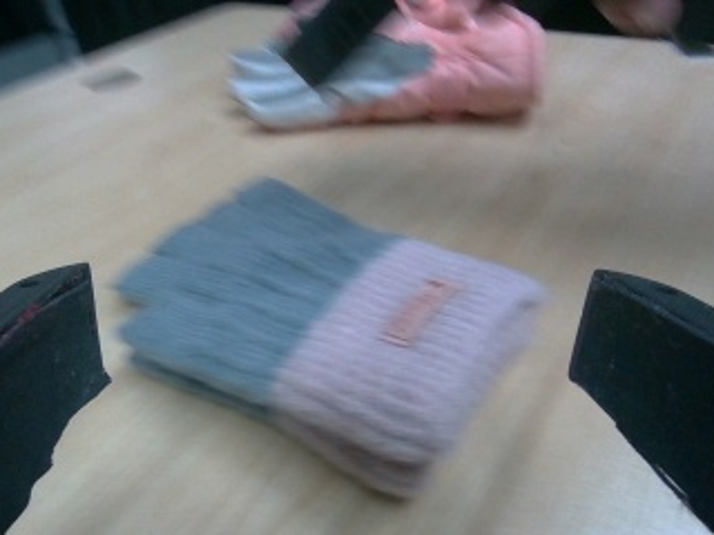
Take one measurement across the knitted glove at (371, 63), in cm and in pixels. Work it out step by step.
True size: about 19.9 cm
Opposite edges: (234, 72), (544, 54)
Apparent size = sqrt((544 - 234)^2 + (72 - 54)^2) = 311 px
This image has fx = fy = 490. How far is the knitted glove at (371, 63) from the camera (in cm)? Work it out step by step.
Depth = focal length * true size / apparent size = 490 * 19.9 / 311 = 31.4 cm
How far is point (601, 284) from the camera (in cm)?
8.3
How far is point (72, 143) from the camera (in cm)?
33.4
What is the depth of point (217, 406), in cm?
16.7
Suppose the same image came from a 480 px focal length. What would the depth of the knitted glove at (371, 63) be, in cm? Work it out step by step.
Depth = focal length * true size / apparent size = 480 * 19.9 / 311 = 30.7 cm
